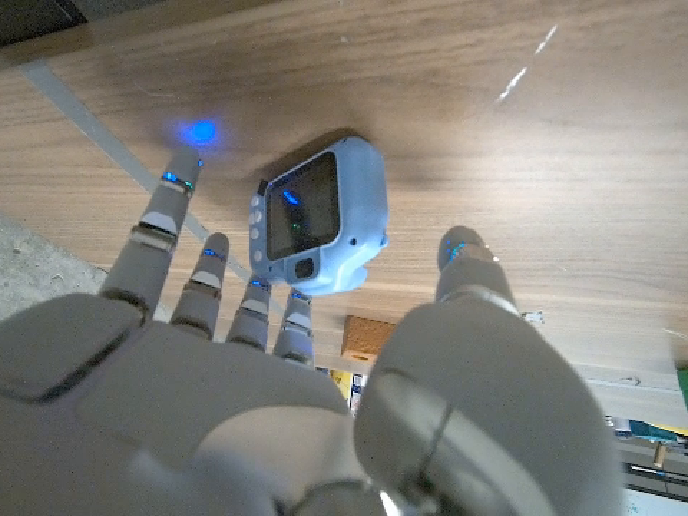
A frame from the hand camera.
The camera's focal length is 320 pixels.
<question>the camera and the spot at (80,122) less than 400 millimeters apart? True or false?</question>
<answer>true</answer>
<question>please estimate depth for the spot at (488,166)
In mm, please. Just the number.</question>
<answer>156</answer>
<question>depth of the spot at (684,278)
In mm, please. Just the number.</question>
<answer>217</answer>
